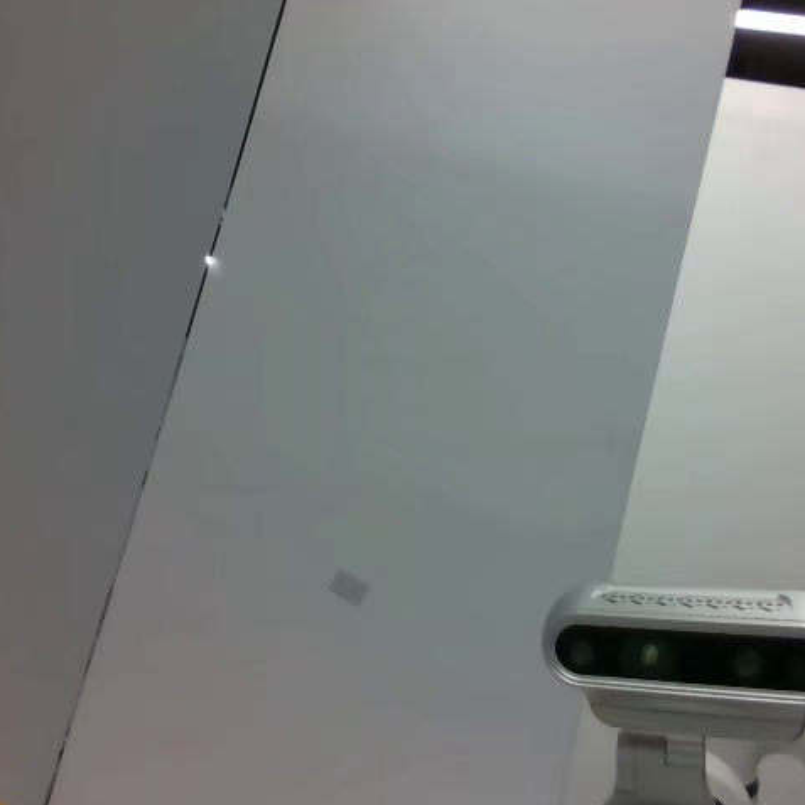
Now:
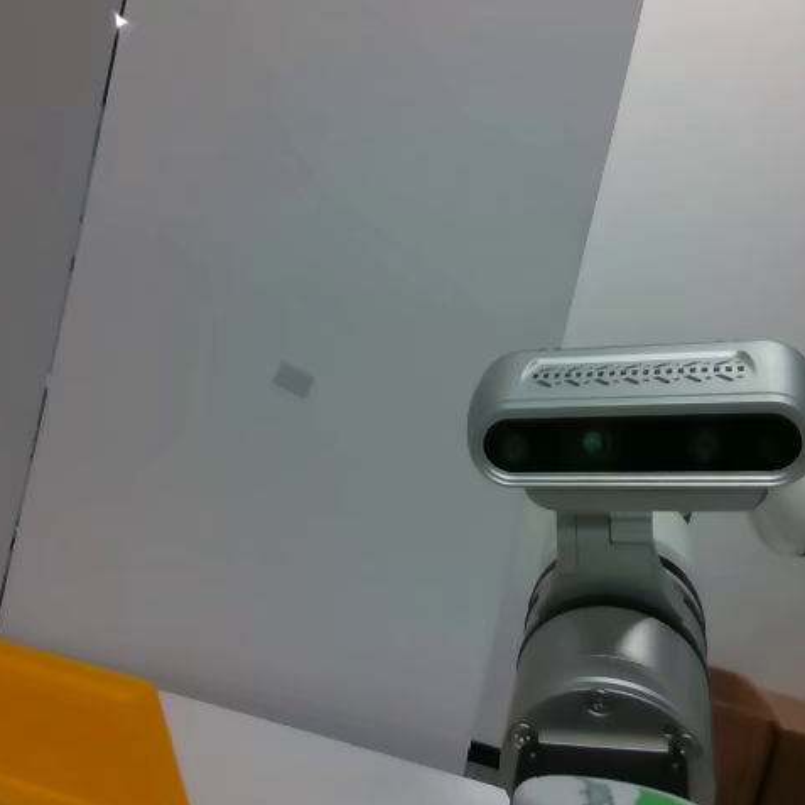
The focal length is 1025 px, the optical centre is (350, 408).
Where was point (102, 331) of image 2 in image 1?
[167, 540]
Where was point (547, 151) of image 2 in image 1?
[593, 385]
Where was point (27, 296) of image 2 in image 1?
[102, 504]
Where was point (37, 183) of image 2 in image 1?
[122, 401]
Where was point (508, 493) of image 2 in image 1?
[559, 720]
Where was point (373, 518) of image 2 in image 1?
[421, 740]
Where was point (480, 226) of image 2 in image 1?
[530, 453]
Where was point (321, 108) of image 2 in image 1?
[383, 342]
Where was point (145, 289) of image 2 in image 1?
[211, 501]
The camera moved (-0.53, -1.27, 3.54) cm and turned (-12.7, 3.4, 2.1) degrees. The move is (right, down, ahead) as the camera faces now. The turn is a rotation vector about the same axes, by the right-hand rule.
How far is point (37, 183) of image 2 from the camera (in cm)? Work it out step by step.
In image 1: (122, 401)
Lens distortion: small
Corrected for the turn = (122, 401) rotated by (12.7, -3.4, -2.1) degrees = (46, 178)
Shift in x = 46 - 37 = 9 px, too small to triangulate
Depth by eye: about 75.8 cm
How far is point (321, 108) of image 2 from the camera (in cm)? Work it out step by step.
In image 1: (383, 342)
Lens distortion: small
Corrected for the turn = (383, 342) rotated by (12.7, -3.4, -2.1) degrees = (315, 107)
Shift in x = 315 - 321 = -6 px, too small to triangulate
Depth by eye: about 81.3 cm
